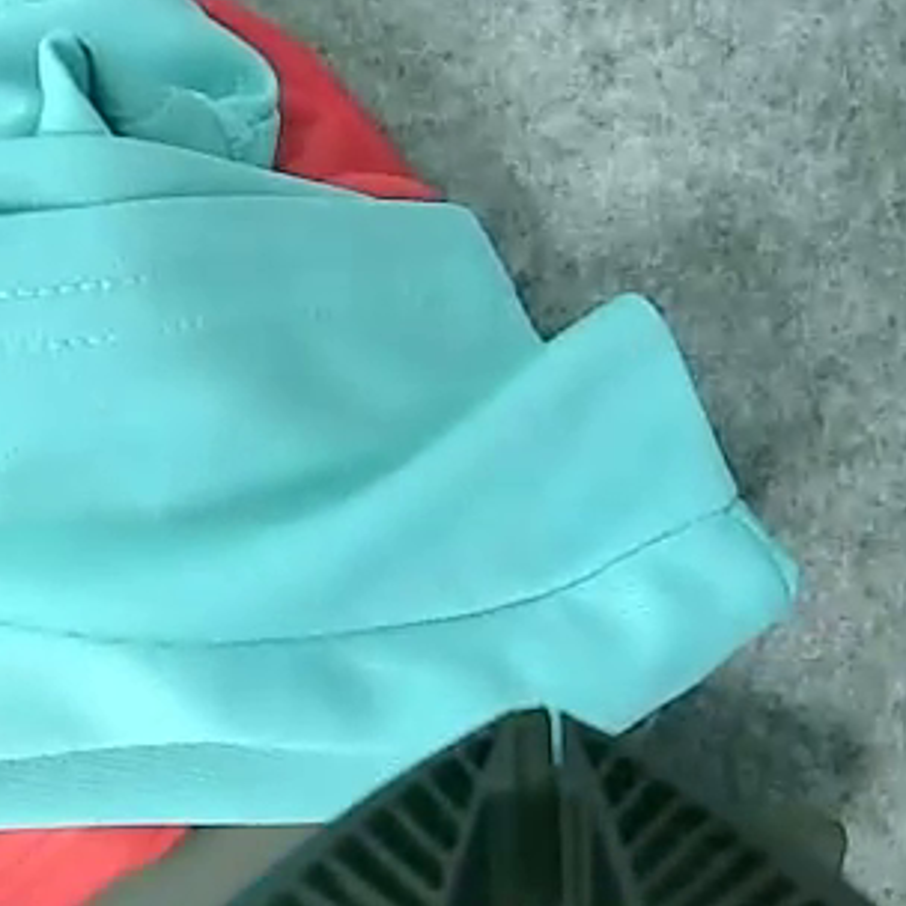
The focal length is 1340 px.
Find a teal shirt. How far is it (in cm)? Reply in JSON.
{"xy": [144, 475], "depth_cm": 17.5}
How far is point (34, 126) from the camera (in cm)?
18.2
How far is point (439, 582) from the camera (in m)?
0.195
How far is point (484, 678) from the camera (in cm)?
20.0
